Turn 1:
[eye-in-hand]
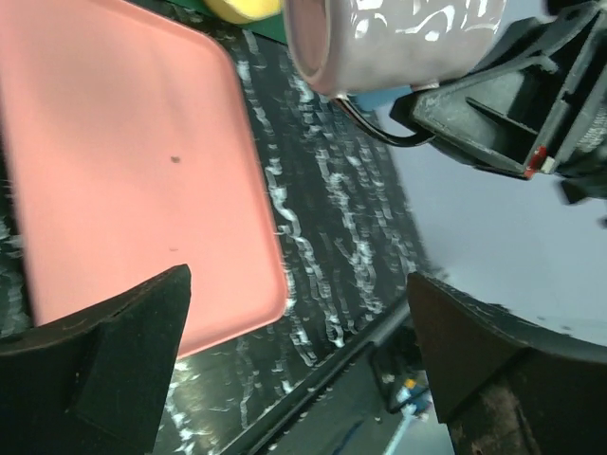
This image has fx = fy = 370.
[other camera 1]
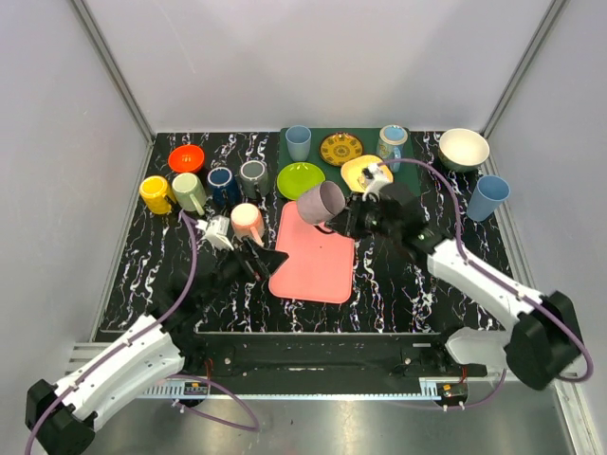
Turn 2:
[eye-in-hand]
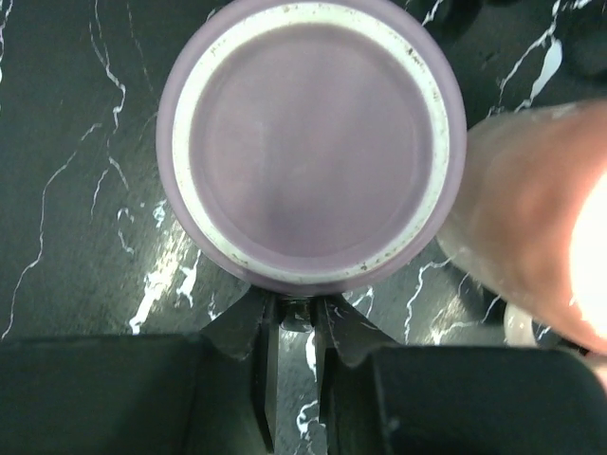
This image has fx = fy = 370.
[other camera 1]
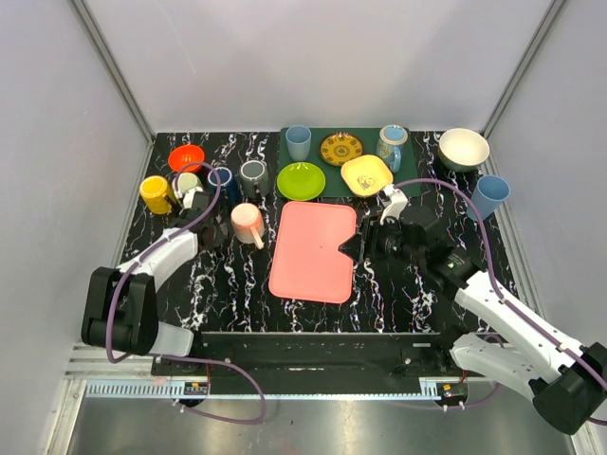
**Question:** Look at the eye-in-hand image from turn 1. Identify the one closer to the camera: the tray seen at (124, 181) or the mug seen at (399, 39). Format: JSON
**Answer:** {"result": "mug"}

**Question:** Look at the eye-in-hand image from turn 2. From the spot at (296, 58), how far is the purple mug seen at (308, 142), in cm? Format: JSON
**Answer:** {"result_cm": 2.0}

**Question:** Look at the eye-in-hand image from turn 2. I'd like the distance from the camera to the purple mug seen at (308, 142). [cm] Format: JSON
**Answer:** {"result_cm": 9.1}

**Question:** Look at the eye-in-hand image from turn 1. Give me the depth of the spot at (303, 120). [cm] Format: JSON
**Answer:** {"result_cm": 52.5}

